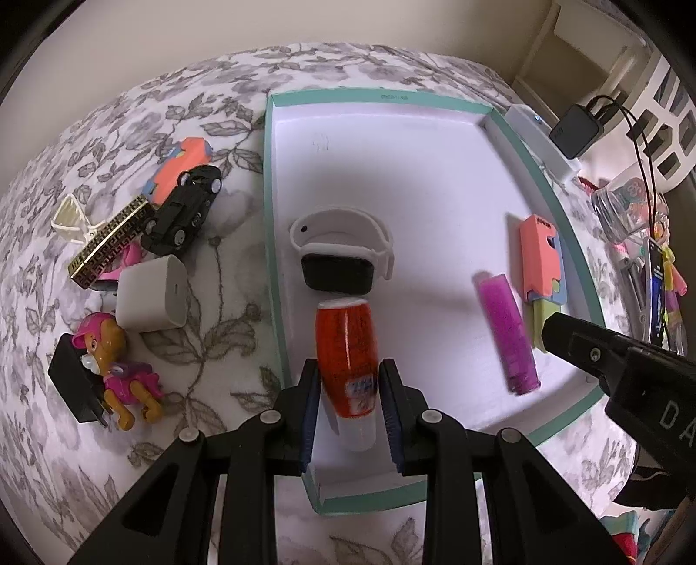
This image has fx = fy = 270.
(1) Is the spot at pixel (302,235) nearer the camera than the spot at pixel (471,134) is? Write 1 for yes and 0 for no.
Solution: 1
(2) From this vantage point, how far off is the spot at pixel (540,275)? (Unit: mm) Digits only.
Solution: 150
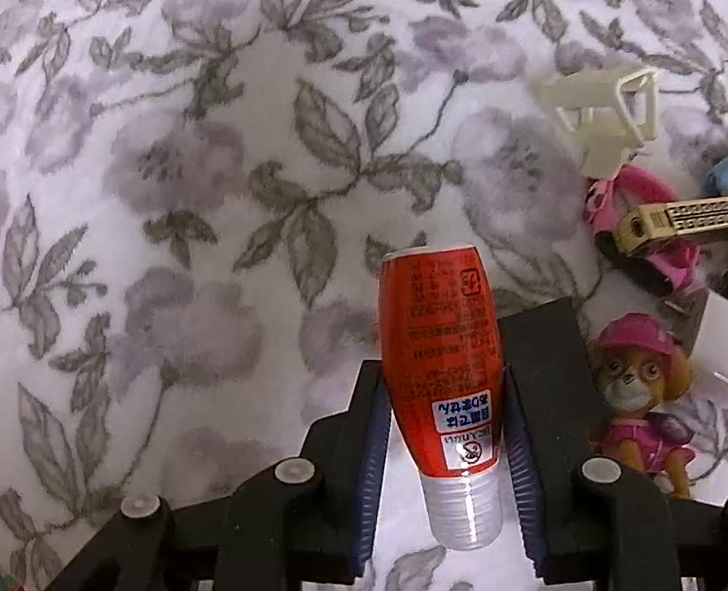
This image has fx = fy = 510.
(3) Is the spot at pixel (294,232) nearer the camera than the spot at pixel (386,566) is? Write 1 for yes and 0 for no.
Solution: 0
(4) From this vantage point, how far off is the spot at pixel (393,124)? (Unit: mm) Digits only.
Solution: 233
